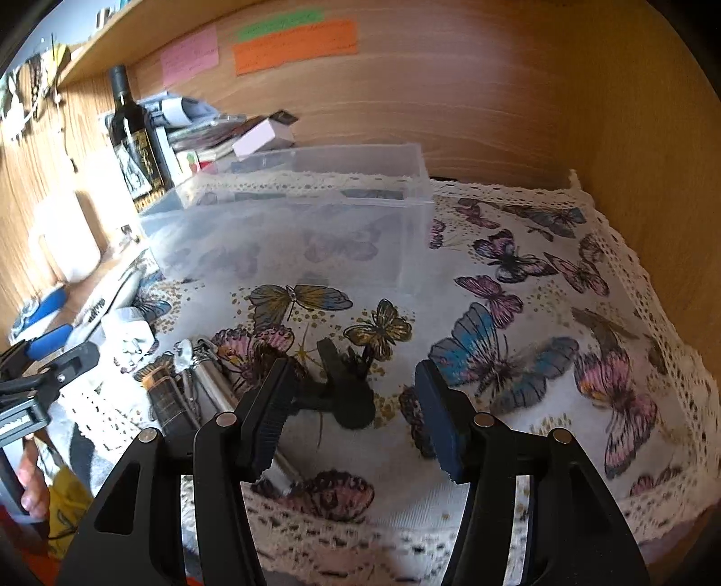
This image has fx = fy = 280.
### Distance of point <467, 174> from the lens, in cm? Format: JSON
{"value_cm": 37.6}

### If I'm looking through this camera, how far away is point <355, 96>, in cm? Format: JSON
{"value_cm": 33.1}

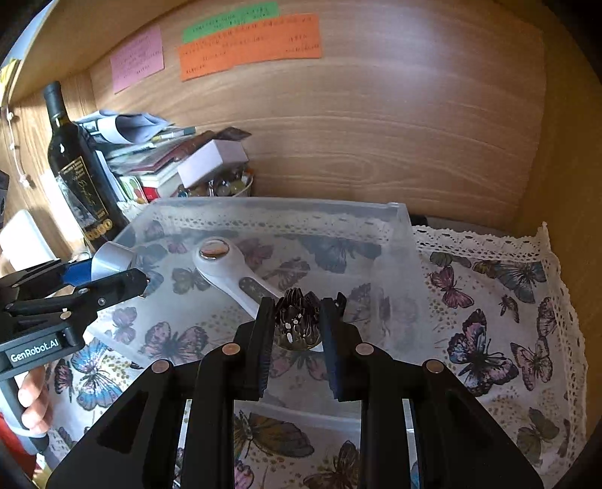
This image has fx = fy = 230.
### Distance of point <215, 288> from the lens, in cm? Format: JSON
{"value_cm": 21.6}

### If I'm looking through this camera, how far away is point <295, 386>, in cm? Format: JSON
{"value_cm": 14.4}

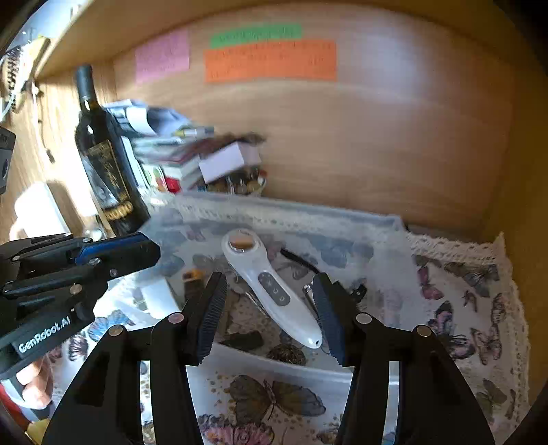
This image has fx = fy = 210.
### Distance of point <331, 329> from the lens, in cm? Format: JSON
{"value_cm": 7.7}

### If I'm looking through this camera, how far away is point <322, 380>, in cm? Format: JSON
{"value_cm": 13.7}

